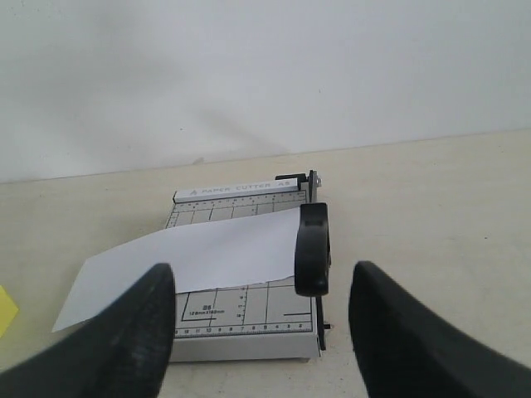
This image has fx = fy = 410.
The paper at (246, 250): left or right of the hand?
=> left
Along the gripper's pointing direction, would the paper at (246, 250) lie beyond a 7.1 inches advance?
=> yep
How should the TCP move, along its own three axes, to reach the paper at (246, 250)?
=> left by 0.6 inches, down by 5.9 inches and forward by 11.0 inches
